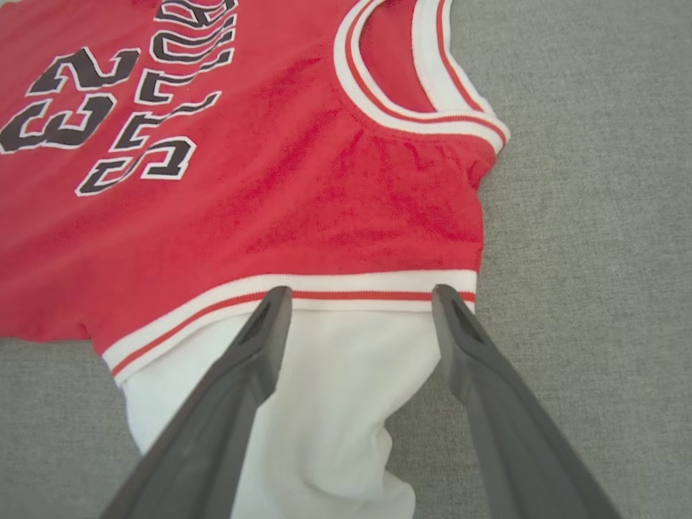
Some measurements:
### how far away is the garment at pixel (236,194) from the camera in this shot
164 millimeters

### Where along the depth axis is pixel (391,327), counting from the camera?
132 millimeters

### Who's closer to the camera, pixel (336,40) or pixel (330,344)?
pixel (330,344)

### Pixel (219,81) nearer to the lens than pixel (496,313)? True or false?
false

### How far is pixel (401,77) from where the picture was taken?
178 millimeters

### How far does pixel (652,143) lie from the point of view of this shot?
146 millimeters

